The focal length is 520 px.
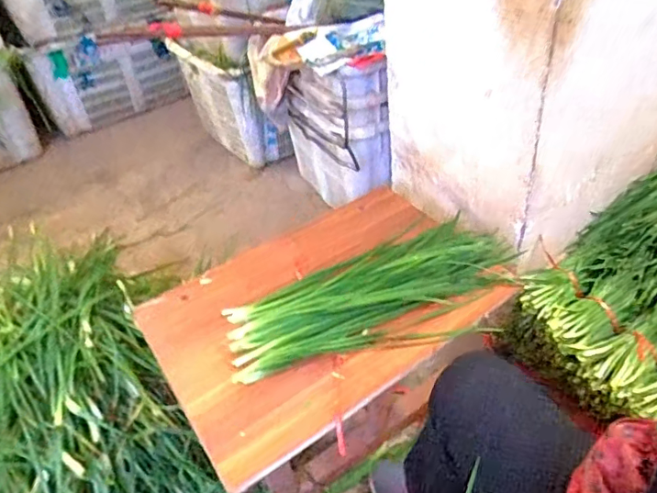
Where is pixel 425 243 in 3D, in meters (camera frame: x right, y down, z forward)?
(0.167, -0.005, 0.877)

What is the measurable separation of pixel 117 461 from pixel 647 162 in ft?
4.135

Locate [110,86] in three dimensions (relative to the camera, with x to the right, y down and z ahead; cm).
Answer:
(-79.4, -58.7, 193.2)

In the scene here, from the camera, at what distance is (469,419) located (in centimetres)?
55.3

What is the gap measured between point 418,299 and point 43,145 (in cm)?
166.6

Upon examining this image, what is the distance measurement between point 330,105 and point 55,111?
1.249 m

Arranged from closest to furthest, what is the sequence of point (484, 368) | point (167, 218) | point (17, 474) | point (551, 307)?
point (484, 368), point (17, 474), point (551, 307), point (167, 218)

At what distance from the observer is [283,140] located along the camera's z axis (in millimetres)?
1639

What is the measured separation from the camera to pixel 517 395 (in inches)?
20.97

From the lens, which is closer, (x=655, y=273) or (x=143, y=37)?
(x=655, y=273)

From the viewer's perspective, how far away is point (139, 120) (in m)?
2.055

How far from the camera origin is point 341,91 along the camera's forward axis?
1108 mm

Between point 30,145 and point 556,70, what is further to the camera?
point 30,145

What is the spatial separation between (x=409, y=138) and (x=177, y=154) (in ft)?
3.264

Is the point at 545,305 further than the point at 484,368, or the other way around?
the point at 545,305

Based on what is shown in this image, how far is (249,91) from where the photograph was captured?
146.0 cm

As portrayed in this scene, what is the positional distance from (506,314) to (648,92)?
0.566 m

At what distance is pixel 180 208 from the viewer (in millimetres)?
1630

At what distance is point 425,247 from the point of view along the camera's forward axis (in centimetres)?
86.2

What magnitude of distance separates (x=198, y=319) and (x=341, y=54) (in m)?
0.583

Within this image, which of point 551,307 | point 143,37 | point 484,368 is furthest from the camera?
point 143,37

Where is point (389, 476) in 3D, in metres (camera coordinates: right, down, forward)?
(0.111, 0.412, 0.936)

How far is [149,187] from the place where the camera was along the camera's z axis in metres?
1.778
